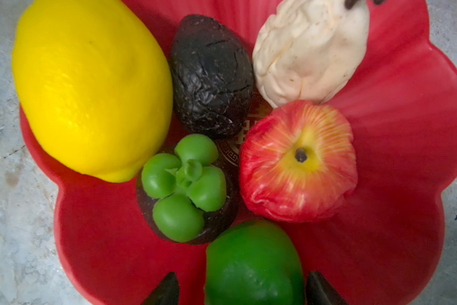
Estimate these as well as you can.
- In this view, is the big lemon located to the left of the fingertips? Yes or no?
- Yes
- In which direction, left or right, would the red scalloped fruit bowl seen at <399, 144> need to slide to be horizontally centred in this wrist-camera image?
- Left
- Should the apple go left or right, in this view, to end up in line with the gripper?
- Left
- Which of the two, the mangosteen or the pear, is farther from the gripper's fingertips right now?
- The pear
